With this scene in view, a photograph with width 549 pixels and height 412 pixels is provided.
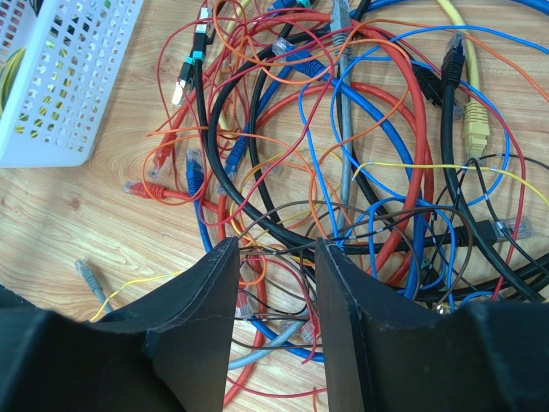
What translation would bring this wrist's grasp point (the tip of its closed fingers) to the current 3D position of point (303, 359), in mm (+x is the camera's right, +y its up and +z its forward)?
(20, -91, 109)

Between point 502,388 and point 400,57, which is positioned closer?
point 502,388

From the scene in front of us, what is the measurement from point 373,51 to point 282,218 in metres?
0.140

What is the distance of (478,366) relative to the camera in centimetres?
3.3

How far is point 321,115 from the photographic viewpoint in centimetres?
28.3

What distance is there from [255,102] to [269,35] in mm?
65

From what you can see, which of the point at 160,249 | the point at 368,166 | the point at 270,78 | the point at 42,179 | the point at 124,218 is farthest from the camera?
the point at 42,179

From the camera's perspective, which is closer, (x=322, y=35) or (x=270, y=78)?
(x=322, y=35)

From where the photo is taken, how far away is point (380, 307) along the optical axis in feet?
0.250

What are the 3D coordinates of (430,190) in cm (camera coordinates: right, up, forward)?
(9.7, 0.9, 22.7)

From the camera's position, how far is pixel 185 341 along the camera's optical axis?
2.66 inches

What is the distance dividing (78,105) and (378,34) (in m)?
0.273

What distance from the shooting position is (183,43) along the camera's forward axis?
35.8 cm

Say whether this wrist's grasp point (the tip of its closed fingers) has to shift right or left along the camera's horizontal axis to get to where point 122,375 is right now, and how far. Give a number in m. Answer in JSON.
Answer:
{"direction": "left", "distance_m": 0.021}

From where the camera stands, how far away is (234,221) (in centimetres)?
29.7

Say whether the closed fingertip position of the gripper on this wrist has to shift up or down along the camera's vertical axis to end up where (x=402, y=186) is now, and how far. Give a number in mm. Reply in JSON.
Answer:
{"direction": "up", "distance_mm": 30}

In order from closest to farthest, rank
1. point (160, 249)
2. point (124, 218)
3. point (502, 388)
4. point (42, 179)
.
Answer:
point (502, 388) < point (160, 249) < point (124, 218) < point (42, 179)

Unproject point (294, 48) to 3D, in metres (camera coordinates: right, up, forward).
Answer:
(0.016, 0.121, 0.284)

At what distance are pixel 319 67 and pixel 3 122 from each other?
0.245 m

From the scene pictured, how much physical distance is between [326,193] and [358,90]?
0.079 m

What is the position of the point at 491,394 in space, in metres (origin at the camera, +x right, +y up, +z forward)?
(0.018, -0.016, 0.031)

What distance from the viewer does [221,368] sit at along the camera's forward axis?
0.343 ft

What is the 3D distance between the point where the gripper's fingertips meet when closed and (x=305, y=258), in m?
0.104

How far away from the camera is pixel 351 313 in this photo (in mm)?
74

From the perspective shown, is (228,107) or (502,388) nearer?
(502,388)

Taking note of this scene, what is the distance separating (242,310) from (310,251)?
0.075 meters

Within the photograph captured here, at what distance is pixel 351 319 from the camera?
0.071m
